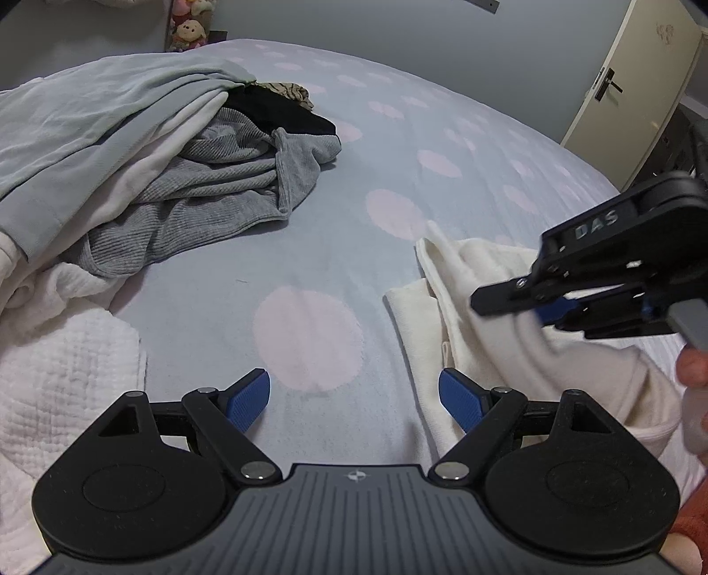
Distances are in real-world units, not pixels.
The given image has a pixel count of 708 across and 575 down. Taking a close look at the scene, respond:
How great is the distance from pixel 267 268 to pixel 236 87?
0.739 ft

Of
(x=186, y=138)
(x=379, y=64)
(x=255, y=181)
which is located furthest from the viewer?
(x=379, y=64)

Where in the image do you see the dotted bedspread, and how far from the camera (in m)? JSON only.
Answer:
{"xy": [309, 327], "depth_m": 0.196}

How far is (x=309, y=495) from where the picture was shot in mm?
53

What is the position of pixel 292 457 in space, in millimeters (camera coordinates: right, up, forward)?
(-31, -79, 144)

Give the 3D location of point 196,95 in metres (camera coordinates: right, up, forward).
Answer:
(-0.132, 0.165, 0.213)

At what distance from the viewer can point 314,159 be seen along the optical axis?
11.25 inches

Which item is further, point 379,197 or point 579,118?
point 579,118

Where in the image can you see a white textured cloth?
(57,376)

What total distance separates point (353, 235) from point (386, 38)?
178.7 centimetres

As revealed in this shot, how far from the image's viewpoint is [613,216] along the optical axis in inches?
3.83

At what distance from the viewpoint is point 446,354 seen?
0.195m

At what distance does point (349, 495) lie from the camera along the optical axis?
0.176 ft

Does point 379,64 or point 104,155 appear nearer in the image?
point 104,155

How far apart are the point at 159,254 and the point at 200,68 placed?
19.1cm

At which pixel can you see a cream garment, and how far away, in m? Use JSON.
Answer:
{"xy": [494, 345], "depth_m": 0.181}

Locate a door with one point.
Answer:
(632,93)

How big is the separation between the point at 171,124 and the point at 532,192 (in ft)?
1.770

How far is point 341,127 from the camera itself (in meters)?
0.411

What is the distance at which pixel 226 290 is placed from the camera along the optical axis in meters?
0.196

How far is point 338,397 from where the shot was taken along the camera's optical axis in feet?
0.565
